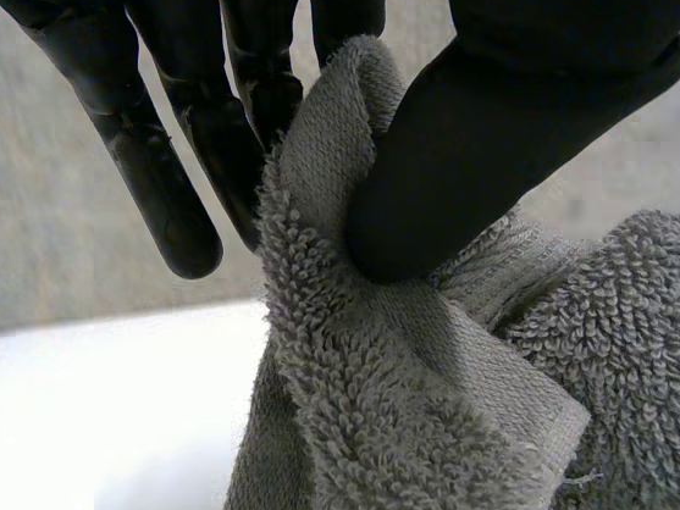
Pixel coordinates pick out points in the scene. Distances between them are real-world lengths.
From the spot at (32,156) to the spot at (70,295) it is 160 mm.
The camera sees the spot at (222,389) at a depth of 363 mm.
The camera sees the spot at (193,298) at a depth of 577 mm.
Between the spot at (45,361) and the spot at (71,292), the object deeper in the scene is the spot at (71,292).
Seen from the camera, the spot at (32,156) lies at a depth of 510 mm.
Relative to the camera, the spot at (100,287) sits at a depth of 554 mm.
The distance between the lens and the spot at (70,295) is 548 mm.
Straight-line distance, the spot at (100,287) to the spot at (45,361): 128 mm.
